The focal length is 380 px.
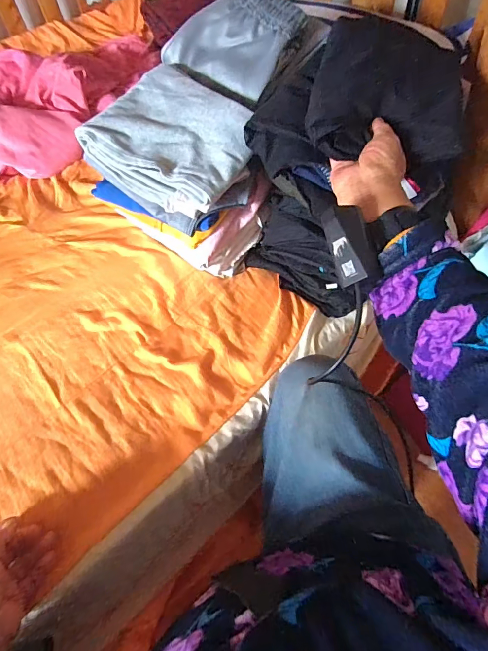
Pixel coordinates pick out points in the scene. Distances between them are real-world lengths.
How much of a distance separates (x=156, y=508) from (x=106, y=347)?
240mm

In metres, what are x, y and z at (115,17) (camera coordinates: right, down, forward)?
(-0.492, -1.175, 1.351)

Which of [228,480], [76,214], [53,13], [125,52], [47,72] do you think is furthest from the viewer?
[53,13]

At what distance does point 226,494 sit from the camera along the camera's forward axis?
0.578 m

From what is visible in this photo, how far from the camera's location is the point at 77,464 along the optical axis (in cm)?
50.5

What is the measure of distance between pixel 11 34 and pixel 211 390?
1.506 m

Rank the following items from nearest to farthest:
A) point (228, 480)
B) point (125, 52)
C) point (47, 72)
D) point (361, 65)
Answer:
1. point (361, 65)
2. point (228, 480)
3. point (47, 72)
4. point (125, 52)

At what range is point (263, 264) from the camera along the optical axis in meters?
0.636

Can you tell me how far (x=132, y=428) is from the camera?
20.63 inches

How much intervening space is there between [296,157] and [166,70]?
0.267 meters

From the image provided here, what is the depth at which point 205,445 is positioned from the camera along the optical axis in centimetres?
50.4

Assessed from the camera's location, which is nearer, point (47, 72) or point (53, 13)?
point (47, 72)

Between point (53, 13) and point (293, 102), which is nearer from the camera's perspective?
point (293, 102)

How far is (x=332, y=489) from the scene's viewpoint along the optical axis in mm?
414

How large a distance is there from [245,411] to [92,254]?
1.309 ft

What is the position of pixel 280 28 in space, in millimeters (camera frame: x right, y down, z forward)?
(52, -422, 504)

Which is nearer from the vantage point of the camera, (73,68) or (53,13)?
(73,68)

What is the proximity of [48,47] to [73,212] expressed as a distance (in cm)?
91.9

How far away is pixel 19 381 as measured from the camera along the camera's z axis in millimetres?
562

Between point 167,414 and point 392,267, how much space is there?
36.3cm

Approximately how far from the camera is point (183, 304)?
0.616 m

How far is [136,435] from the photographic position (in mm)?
521

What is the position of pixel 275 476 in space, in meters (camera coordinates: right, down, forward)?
(0.037, 0.176, 0.461)
